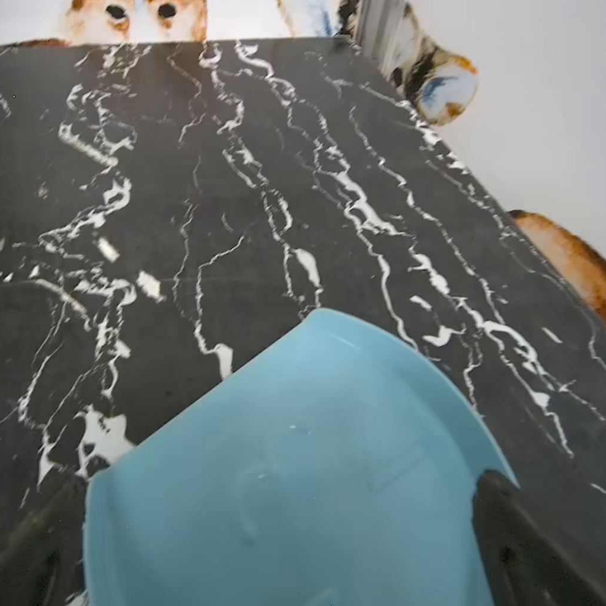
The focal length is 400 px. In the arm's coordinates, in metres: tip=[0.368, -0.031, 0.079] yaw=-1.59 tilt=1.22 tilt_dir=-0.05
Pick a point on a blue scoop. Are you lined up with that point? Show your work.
Blue scoop: at (290, 500)
Going straight down, the gripper lands at: (269, 543)
Gap right in the picture ≈ 0.007 m
Gap up in the picture ≈ 0.013 m
Picture right, in the arm's axes = (cos(yaw), sin(yaw)) = (cos(-1.59), sin(-1.59)) = (-0.019, -1.000)
Picture up, in the arm's axes = (-sin(yaw), cos(yaw)) = (1.000, -0.019)
Move = gap right × picture right + gap up × picture up = 0.007 × (-0.019, -1.000) + 0.013 × (1.000, -0.019) = (0.013, -0.007) m
New position = tip + move = (0.368, -0.031) + (0.013, -0.007) = (0.381, -0.038) m
Length of the move = √(0.013² + (-0.007)²) = 0.015 m
Lined up (within 0.02 m)? 0.015 < 0.02, so yes
